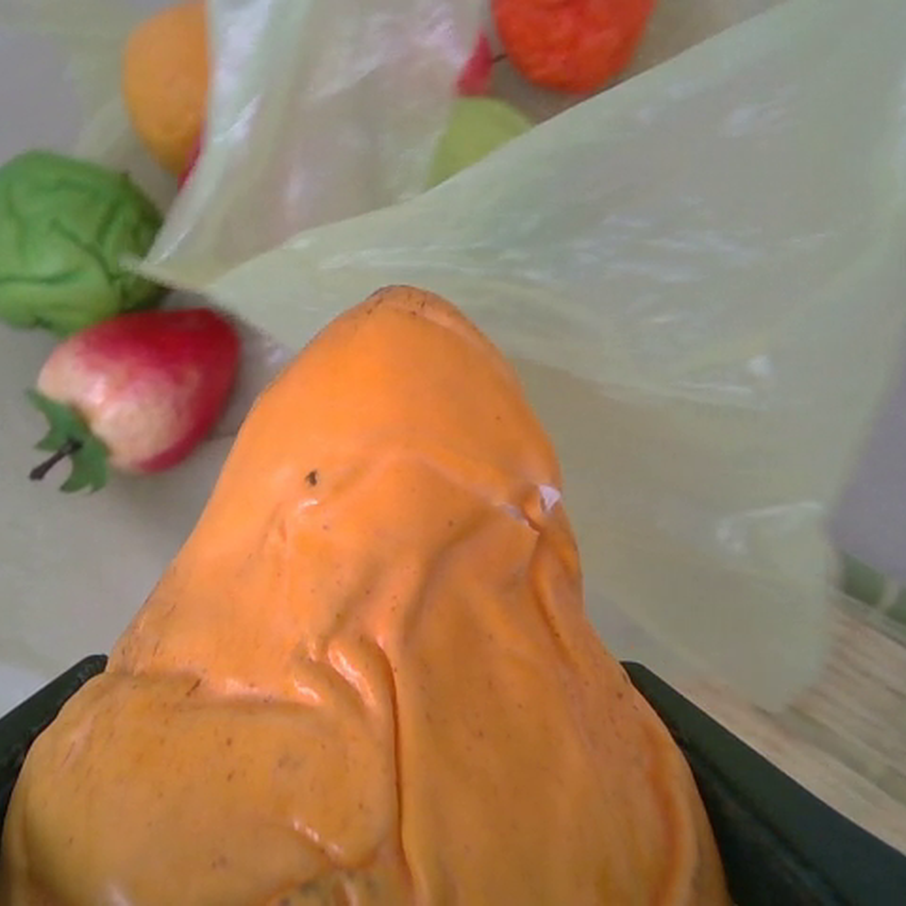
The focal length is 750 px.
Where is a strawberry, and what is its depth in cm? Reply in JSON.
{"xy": [142, 387], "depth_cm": 24.4}
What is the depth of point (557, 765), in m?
0.068
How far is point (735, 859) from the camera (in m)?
0.070
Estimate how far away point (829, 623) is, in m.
0.200
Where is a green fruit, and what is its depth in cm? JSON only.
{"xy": [48, 242], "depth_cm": 26.1}
